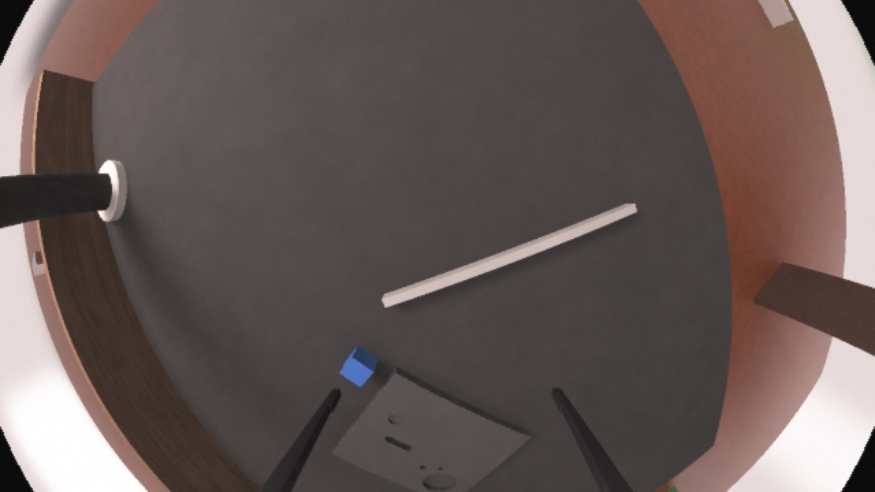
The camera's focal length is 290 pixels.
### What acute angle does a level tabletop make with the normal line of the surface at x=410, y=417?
90°

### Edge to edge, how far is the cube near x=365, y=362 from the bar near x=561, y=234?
57 mm

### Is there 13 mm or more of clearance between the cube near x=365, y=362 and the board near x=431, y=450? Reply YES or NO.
YES

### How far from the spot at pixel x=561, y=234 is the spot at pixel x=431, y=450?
273 mm

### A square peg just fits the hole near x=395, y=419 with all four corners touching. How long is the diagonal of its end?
15 mm

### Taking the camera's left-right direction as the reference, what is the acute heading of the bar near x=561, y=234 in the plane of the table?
20°

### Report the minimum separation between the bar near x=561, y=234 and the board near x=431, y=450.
70 mm

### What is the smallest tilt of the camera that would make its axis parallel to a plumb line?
9°

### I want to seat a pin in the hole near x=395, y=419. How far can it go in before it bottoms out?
3 mm

